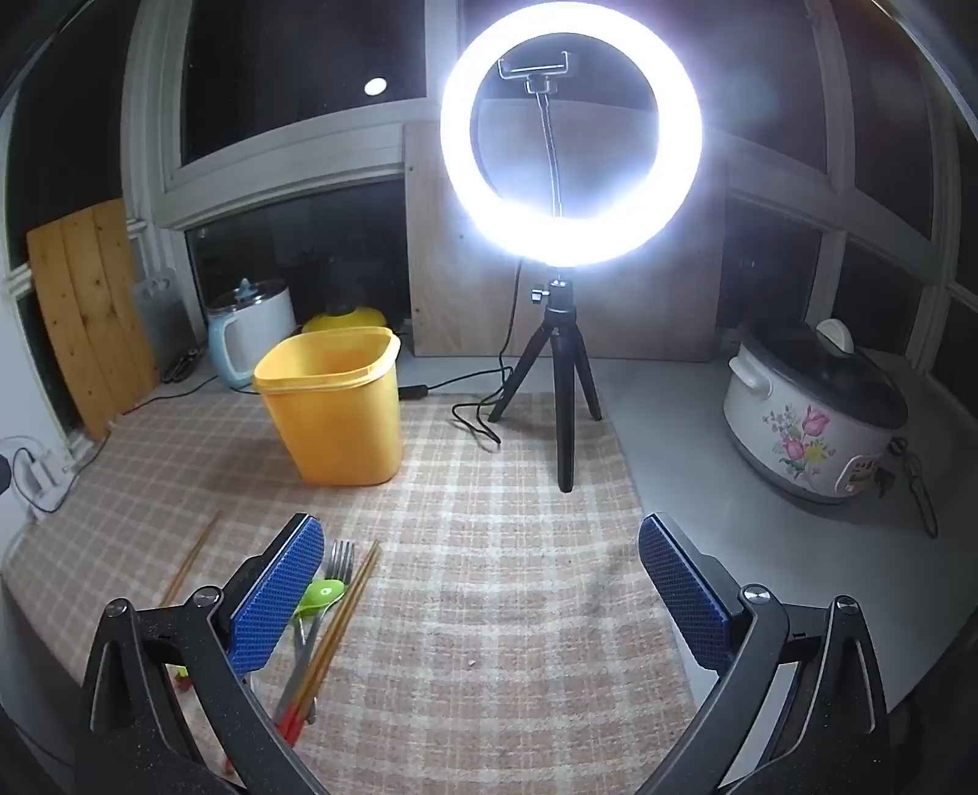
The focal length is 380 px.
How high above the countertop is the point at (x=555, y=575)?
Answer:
0.0 cm
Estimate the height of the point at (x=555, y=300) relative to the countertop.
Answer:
17.7 cm
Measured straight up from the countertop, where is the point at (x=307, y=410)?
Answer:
10.8 cm
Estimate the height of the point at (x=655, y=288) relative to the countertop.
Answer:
13.1 cm
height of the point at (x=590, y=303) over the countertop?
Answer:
9.6 cm
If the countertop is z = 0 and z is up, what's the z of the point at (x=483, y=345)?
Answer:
1.9 cm
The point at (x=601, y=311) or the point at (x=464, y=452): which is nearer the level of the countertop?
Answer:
the point at (x=464, y=452)
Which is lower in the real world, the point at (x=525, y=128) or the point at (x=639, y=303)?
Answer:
the point at (x=639, y=303)
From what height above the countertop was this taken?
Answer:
28.6 cm
